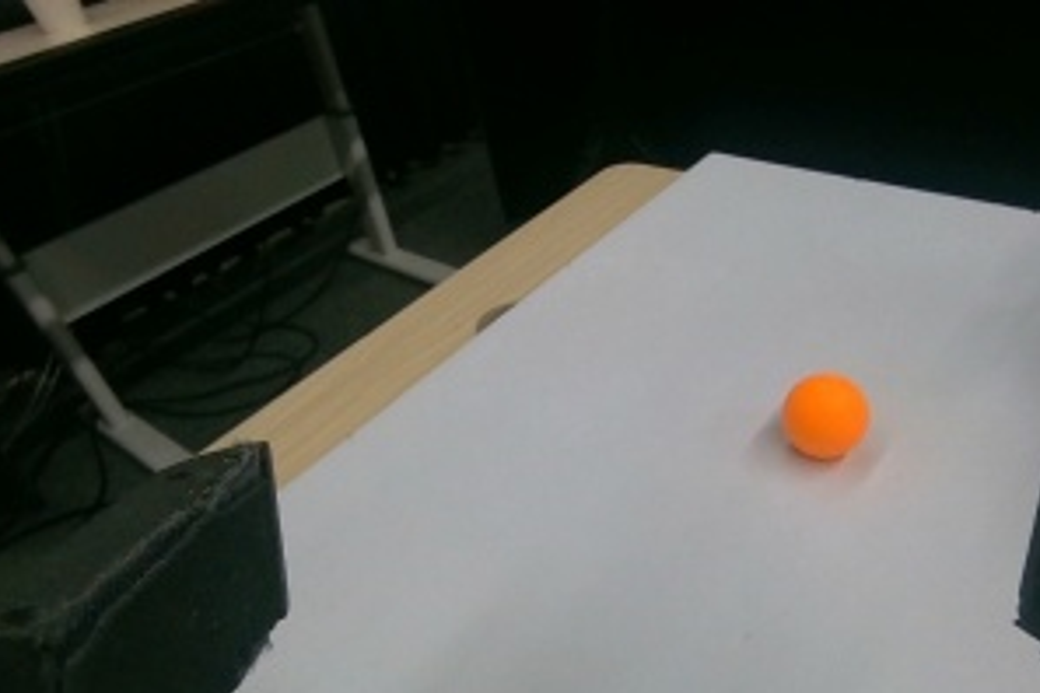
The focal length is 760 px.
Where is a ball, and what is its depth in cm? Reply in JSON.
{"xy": [824, 414], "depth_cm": 35.0}
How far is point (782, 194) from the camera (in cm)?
57.5
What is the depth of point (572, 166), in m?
1.567
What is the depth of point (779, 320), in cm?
46.1
